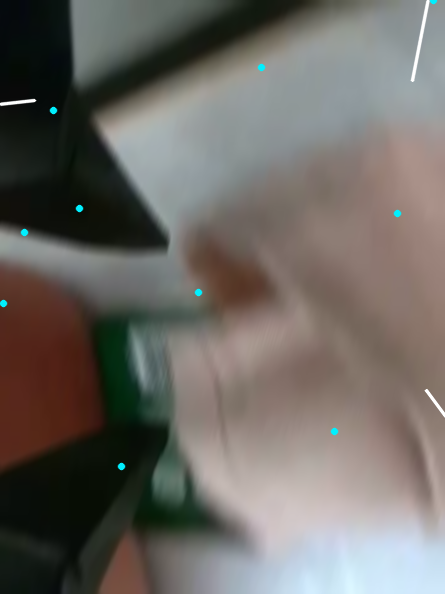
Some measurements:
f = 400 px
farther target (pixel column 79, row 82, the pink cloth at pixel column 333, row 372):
Pixel column 79, row 82.
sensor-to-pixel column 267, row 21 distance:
5.9 inches.
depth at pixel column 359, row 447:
5.7 inches.
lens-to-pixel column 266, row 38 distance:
5.9 inches.
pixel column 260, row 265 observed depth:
6.1 inches.
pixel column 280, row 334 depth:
6.0 inches.
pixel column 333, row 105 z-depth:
5.6 inches.
